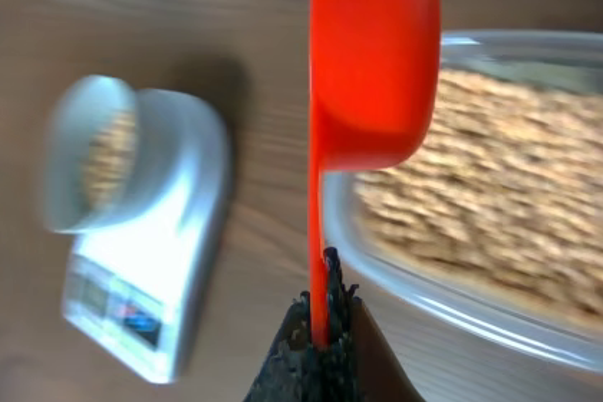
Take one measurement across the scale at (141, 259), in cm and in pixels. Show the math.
Real span ≈ 22.0 cm
Edge pixels: (117, 356), (182, 94)
Span in pixels = √((182 − 117)² + (356 − 94)²) = 270 px
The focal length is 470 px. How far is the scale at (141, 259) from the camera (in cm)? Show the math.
Distance from the camera = focal length × real span ÷ span in pixels = 470 × 22.0 ÷ 270 = 38.3 cm
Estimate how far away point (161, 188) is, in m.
0.344
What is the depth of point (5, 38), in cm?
71.9
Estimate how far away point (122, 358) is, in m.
0.375
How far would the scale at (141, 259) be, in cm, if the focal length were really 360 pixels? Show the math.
Distance from the camera = focal length × real span ÷ span in pixels = 360 × 22.0 ÷ 270 = 29.3 cm
